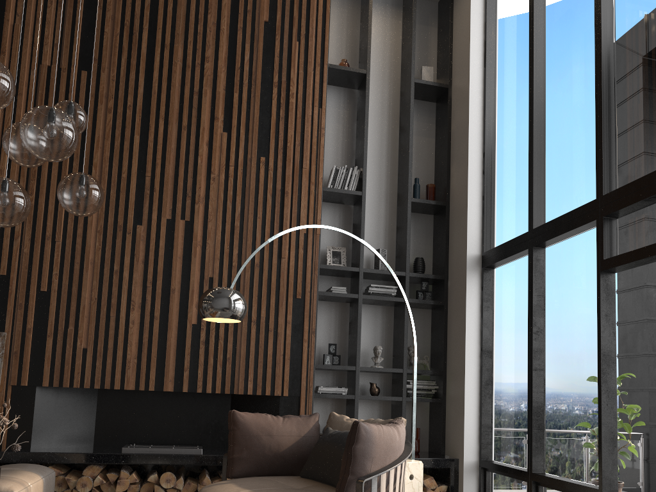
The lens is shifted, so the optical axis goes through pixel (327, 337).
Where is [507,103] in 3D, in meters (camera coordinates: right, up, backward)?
(1.78, 2.32, -5.57)

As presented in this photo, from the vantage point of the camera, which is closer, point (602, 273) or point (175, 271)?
point (602, 273)

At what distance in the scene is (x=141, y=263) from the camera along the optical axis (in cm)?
517

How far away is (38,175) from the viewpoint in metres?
5.04

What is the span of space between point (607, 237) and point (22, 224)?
4807 mm

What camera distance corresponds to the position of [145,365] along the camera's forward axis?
509cm

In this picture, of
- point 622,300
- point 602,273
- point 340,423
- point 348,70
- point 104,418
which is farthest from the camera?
point 622,300

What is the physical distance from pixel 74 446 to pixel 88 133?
2894 mm

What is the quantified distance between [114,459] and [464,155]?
4.50 m

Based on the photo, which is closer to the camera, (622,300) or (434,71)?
(434,71)

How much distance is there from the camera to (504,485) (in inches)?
203

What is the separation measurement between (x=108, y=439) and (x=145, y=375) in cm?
83

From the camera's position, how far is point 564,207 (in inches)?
180

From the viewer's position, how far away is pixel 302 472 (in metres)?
4.15

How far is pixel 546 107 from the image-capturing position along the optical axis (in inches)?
194

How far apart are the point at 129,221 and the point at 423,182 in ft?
10.8

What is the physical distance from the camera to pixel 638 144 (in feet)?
12.5

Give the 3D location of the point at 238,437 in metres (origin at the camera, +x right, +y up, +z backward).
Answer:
(-0.66, -0.75, -4.17)

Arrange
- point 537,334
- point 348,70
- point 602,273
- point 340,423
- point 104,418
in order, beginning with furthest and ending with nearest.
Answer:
1. point 348,70
2. point 104,418
3. point 537,334
4. point 340,423
5. point 602,273

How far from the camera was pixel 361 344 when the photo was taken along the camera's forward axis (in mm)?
6094

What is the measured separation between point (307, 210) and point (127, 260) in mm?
1782

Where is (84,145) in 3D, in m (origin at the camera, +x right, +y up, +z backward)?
(-2.24, 1.76, -5.16)
